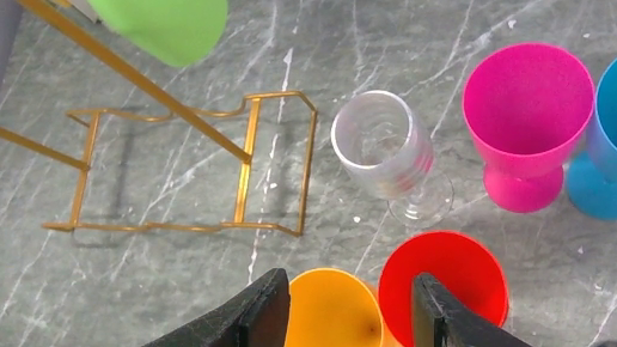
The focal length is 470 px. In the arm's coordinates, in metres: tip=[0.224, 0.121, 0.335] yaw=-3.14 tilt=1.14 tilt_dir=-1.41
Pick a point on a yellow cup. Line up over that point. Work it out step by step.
Yellow cup: at (341, 341)
Spot straight below the gripper: (471, 315)
Offset right in the image: about -0.096 m
Offset up in the image: about -0.025 m
Image right, in the arm's axes = (cos(yaw), sin(yaw)) = (cos(-3.14), sin(-3.14)) = (-1.000, -0.002)
Image up, in the arm's axes = (-sin(yaw), cos(yaw)) = (0.002, -1.000)
Move = offset right * image right + offset up * image up = -0.096 * (-1.000, -0.002) + (-0.025) * (0.002, -1.000) = (0.096, 0.025) m
Target = tip + move = (0.224, 0.121) + (0.096, 0.025) = (0.320, 0.146) m
Distance to move = sqrt(0.096^2 + 0.025^2) = 0.099 m
Already lined up (within 0.02 m)? 0.099 >= 0.02, so no
